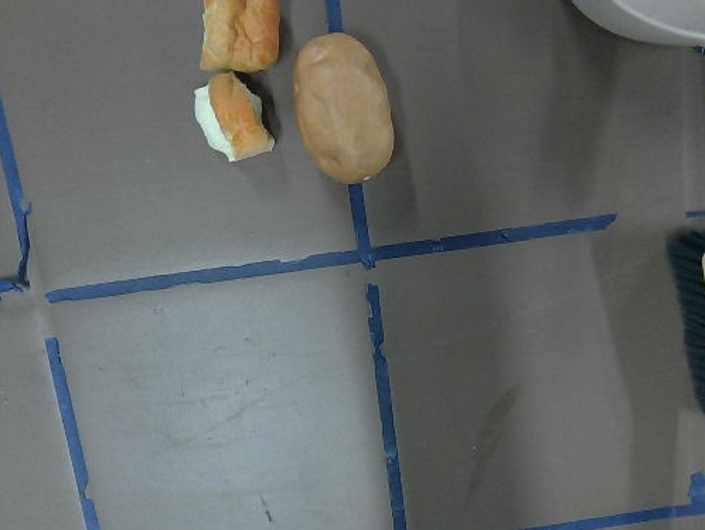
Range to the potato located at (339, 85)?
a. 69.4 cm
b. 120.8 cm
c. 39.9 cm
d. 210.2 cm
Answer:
c. 39.9 cm
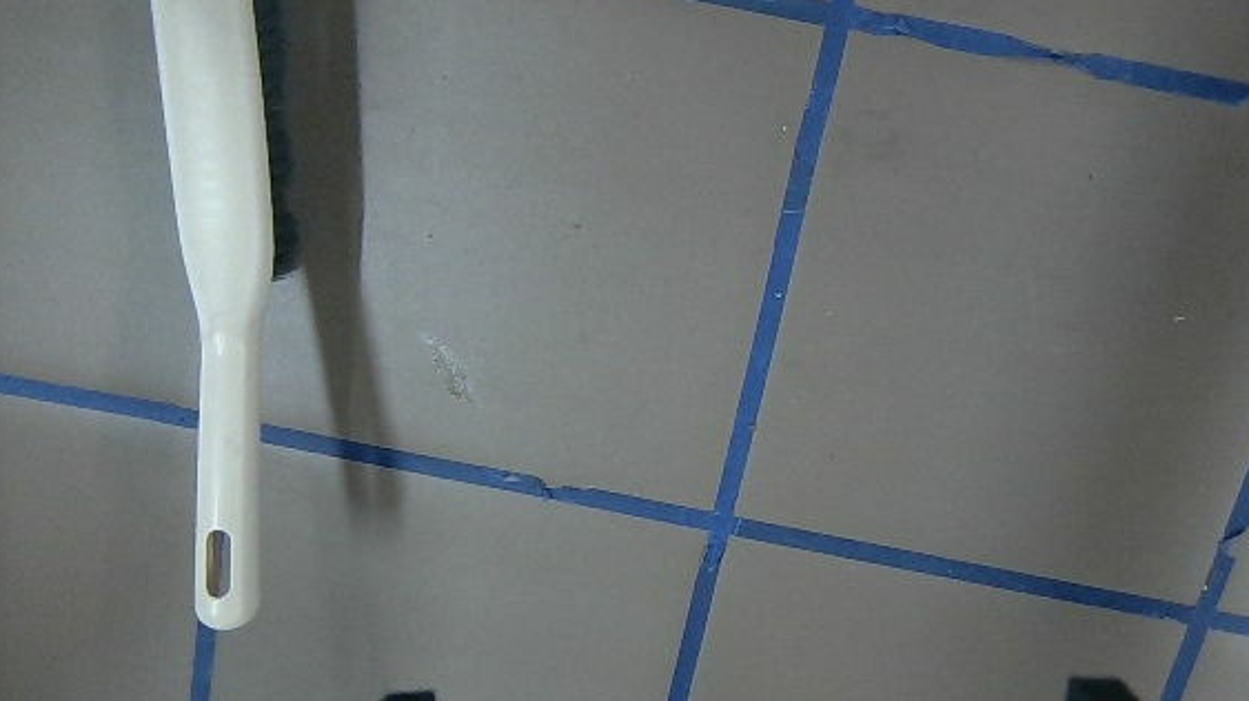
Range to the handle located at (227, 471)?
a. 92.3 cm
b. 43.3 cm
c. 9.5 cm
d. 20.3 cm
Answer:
b. 43.3 cm
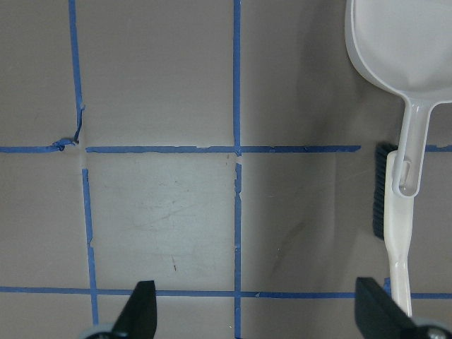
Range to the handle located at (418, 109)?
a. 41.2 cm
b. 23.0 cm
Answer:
a. 41.2 cm
